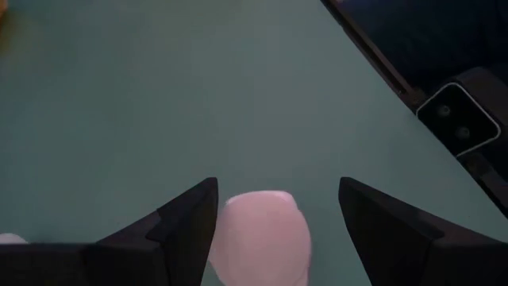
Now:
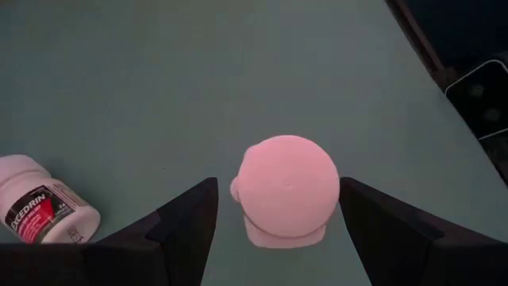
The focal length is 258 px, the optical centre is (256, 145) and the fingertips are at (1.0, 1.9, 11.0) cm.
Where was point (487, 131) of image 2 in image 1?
[462, 148]
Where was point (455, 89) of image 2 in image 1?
[424, 110]
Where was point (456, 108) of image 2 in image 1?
[429, 128]
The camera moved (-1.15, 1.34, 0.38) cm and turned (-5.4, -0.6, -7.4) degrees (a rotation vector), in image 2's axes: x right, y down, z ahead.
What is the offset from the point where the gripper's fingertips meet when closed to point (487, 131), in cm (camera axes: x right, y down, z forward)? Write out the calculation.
Same point in image 1: (462, 148)
Lens distortion: small
Without the rotation = (462, 148) rotated by (5.4, 0.6, 7.4) degrees = (466, 151)
Parallax in x = 466 − 487 = -21 px
Pixels from centre = 466 − 256 = 210 px
Depth = (focal length × move right − pixels from centre × move ahead) ÷ parallax = (258 × (-1.15) − 210 × 0.38) ÷ (-21) = (-296.7 − 79.8) ÷ (-21) = -376.5 ÷ (-21) = 17.9 cm
Right of the camera ≈ 16.3 cm
Down from the camera ≈ -1.0 cm
Offset = (right, down, depth) − fingertips = (16.3, -1.0, 17.9) − (1.0, 1.9, 11.0) = (15.3, -2.9, 6.9) cm
Is that point where the fingertips would close? no
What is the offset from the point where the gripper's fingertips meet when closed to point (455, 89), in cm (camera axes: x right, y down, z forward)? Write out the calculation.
Same point in image 1: (424, 110)
Lens distortion: small
Without the rotation = (424, 110) rotated by (5.4, 0.6, 7.4) degrees = (435, 107)
Parallax in x = 435 − 455 = -20 px
Pixels from centre = 435 − 256 = 179 px
Depth = (focal length × move right − pixels from centre × move ahead) ÷ parallax = (258 × (-1.15) − 179 × 0.38) ÷ (-20) = (-296.7 − 68.02) ÷ (-20) = -364.72 ÷ (-20) = 18.2 cm
Right of the camera ≈ 14.3 cm
Down from the camera ≈ -4.0 cm
Offset = (right, down, depth) − fingertips = (14.3, -4.0, 18.2) − (1.0, 1.9, 11.0) = (13.3, -5.9, 7.2) cm
Is that point where the fingertips would close? no
